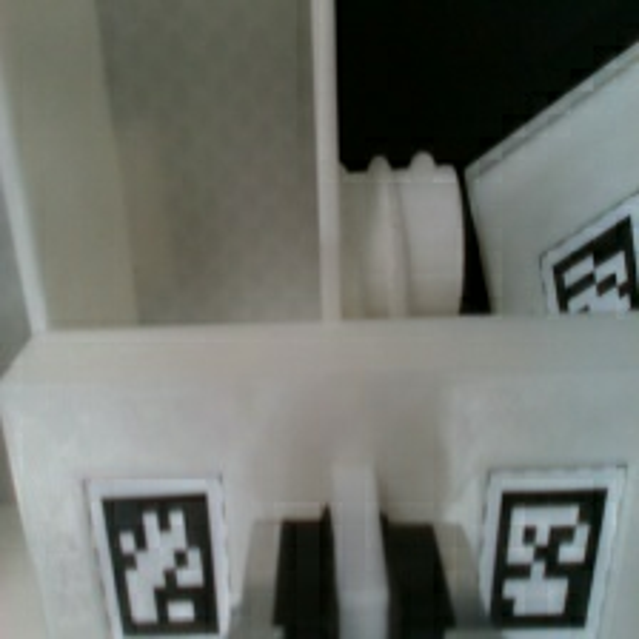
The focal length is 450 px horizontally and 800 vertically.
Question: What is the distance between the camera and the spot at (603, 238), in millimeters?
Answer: about 116 millimeters

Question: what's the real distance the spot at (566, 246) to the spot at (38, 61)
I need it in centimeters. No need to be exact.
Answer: about 13 centimeters

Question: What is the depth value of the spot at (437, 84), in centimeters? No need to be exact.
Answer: about 12 centimeters

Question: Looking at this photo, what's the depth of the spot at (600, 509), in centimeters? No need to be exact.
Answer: about 8 centimeters

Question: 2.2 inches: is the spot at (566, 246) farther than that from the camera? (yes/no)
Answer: yes

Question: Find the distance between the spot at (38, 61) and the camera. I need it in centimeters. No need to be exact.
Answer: about 9 centimeters

